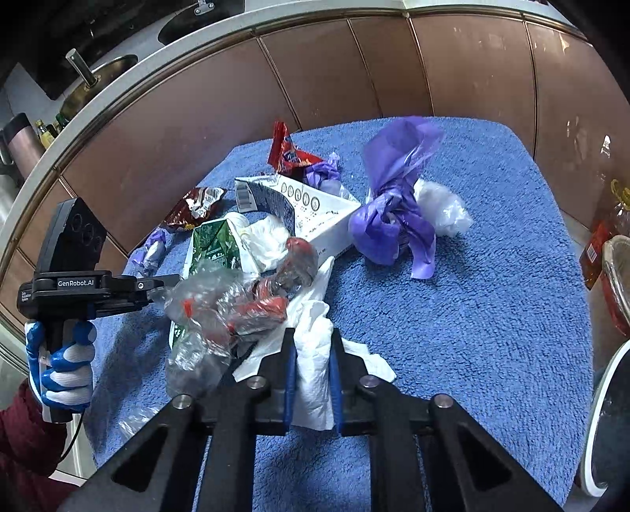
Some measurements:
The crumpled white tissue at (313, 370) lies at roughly 9.5 cm from the camera.
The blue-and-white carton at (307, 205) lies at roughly 16.9 cm from the camera.
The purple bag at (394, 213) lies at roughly 13.8 cm from the camera.
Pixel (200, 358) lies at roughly 11.0 cm from the camera.
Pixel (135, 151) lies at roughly 38.9 cm from the camera.
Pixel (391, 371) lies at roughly 10.8 cm from the camera.
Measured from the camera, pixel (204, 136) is 46.4 cm away.
